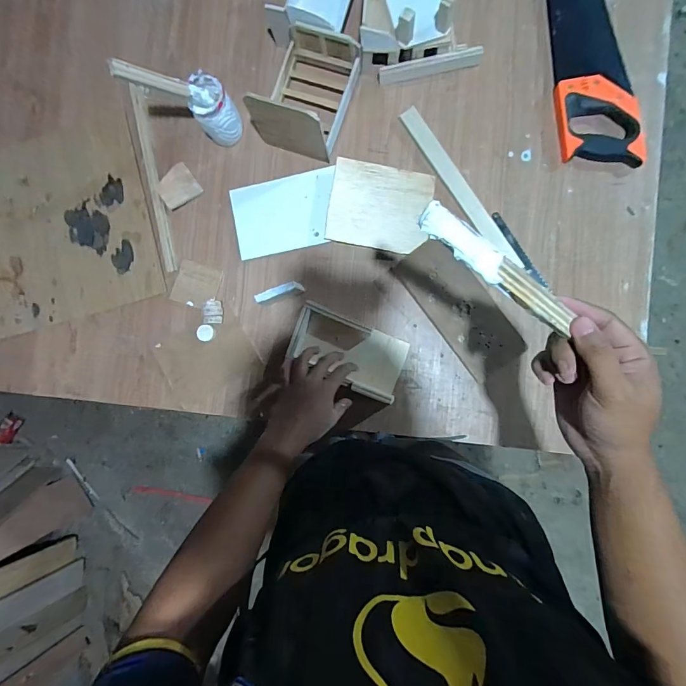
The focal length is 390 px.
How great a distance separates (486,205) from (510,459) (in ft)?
3.23

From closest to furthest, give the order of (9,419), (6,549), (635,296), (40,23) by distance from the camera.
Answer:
(635,296) < (40,23) < (6,549) < (9,419)

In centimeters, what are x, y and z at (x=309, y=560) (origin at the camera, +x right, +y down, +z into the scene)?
(-2.8, 18.1, 32.5)

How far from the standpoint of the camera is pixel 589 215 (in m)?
0.61

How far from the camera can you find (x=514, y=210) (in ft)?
2.05

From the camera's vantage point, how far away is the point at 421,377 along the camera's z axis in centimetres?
63.4

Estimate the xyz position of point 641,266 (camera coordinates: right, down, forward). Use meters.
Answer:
(0.460, -0.118, 0.602)

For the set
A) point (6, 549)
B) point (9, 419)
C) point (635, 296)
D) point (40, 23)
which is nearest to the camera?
point (635, 296)

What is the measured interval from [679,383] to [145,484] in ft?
6.19

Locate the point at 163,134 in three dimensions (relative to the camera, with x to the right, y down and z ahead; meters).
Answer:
(-0.313, -0.363, 0.679)

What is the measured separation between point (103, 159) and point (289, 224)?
1.175 ft

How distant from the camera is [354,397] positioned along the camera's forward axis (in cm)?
58.9

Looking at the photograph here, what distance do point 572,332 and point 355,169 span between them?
448mm

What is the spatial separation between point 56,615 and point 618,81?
6.413 ft

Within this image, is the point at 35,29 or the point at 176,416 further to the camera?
the point at 176,416

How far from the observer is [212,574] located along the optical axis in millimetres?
373

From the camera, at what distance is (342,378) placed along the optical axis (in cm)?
56.1

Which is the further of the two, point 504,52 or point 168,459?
point 168,459

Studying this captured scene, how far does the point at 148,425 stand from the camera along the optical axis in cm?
140.8

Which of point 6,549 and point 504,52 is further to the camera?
point 6,549

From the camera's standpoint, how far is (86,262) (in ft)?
2.24

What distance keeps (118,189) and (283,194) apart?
29.4 centimetres

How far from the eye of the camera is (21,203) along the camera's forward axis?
700 millimetres
